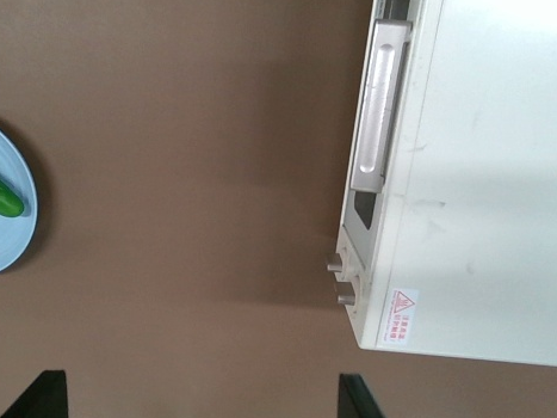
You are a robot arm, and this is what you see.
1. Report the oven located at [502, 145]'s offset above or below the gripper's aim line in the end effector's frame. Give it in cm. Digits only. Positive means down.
-8.2
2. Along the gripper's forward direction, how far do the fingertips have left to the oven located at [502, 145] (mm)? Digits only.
207
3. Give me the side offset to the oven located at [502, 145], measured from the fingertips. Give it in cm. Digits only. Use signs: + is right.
20.9
